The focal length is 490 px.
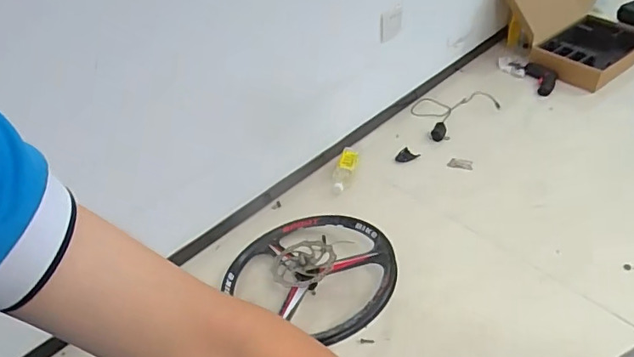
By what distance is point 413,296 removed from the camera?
3.946 ft

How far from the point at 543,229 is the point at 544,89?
644mm

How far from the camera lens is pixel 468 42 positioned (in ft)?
6.013

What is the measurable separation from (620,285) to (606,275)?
0.113 ft

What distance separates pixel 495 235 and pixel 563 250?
160mm

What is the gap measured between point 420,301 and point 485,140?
2.063 ft

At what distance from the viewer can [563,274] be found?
1.175 meters

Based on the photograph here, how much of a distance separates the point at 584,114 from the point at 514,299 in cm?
78.7

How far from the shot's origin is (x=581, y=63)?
173.1cm

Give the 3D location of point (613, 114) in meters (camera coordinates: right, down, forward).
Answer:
(0.961, -0.208, 1.604)

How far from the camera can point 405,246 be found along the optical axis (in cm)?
129.2

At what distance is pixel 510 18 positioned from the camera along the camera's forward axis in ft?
6.210

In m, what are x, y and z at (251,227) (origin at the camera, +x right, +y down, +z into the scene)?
(-0.182, 0.137, 1.354)

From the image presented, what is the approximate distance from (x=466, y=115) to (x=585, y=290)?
736 millimetres

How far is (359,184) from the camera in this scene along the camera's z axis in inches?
55.83

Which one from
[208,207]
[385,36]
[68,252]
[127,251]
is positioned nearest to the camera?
[68,252]

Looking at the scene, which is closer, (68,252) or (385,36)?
(68,252)

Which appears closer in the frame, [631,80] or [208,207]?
[208,207]

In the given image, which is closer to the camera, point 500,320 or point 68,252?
point 68,252

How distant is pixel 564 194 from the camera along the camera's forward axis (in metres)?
1.346

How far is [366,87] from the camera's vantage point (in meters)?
1.521

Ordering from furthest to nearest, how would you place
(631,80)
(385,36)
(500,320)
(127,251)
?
(631,80), (385,36), (500,320), (127,251)

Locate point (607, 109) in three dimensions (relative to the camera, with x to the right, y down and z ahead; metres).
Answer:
(0.959, -0.229, 1.634)
